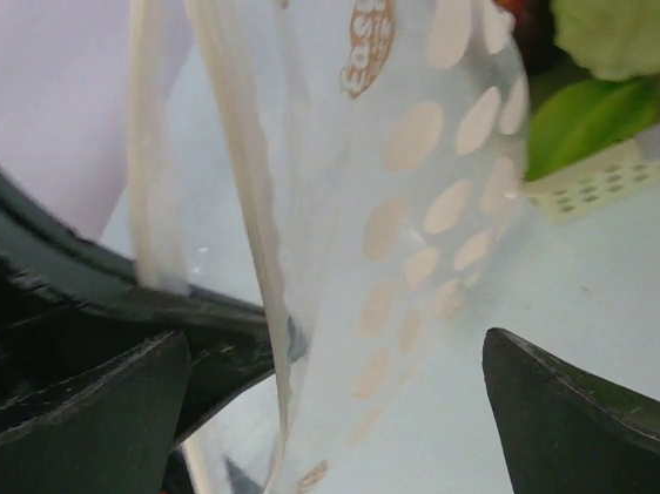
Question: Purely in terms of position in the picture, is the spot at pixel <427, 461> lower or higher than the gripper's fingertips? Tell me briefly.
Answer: In the picture, the spot at pixel <427, 461> appears lower than the gripper's fingertips.

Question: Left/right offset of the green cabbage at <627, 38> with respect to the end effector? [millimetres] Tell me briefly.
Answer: 160 mm to the right, roughly.

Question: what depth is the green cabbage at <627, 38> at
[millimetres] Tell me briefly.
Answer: 275 mm, roughly.

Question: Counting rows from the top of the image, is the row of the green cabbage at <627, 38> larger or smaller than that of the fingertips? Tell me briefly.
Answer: The row number is smaller for the green cabbage at <627, 38>.

